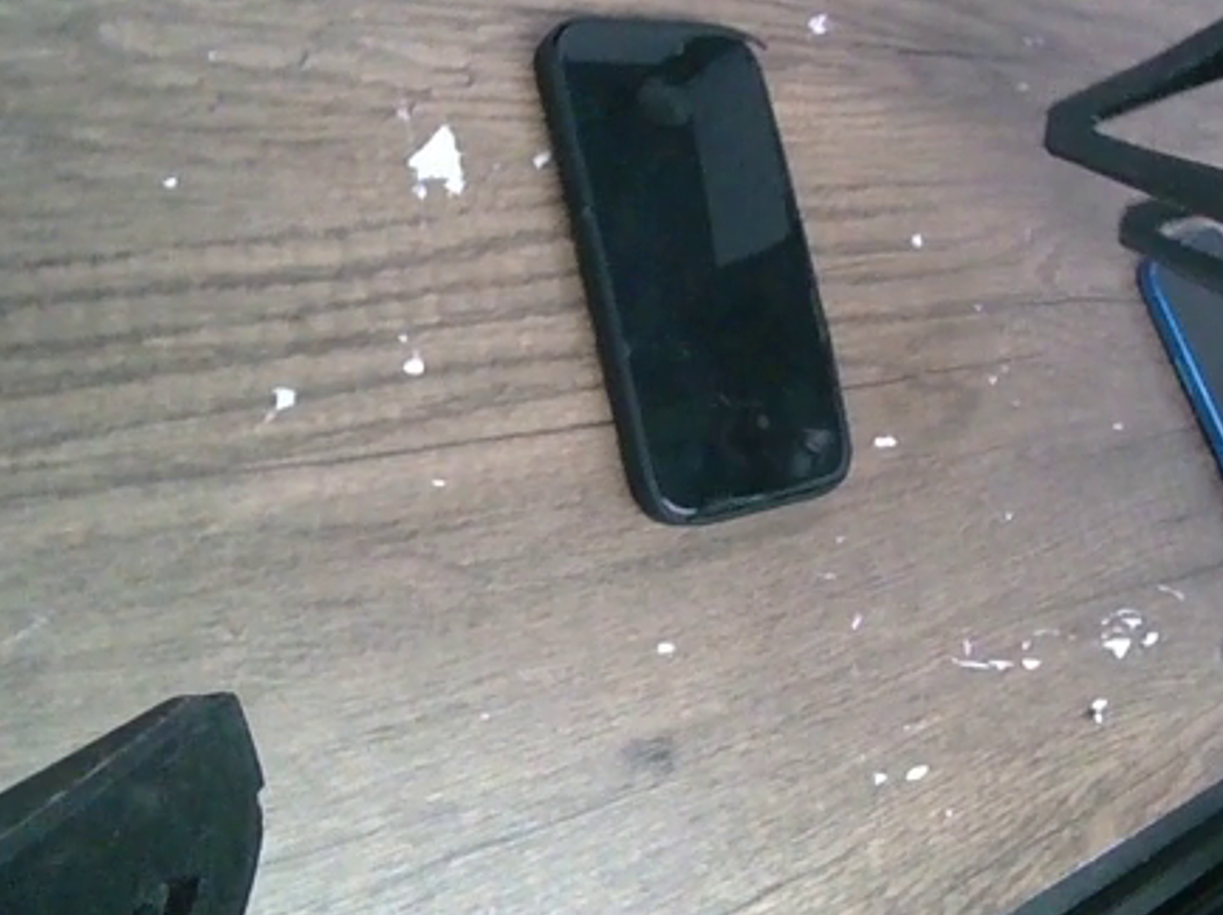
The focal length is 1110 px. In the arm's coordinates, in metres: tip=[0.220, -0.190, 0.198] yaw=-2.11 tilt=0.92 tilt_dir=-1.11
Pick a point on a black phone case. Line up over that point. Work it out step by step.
Black phone case: pixel (605, 314)
Where the gripper would land: (268, 722)
Offset right in the picture ~ 0.077 m
Offset up in the picture ~ 0.108 m
Picture right, in the arm's axes = (cos(yaw), sin(yaw)) = (cos(-2.11), sin(-2.11)) = (-0.513, -0.858)
Picture up, in the arm's axes = (-sin(yaw), cos(yaw)) = (0.858, -0.513)
Move = offset right * picture right + offset up * picture up = 0.077 * (-0.513, -0.858) + 0.108 * (0.858, -0.513) = (0.053, -0.121) m
Target = tip + move = (0.220, -0.190) + (0.053, -0.121) = (0.273, -0.311) m
Length of the move = sqrt(0.053**2 + (-0.121)**2) = 0.132 m
Lined up already (within 0.02 m)? 0.132 >= 0.02, so no
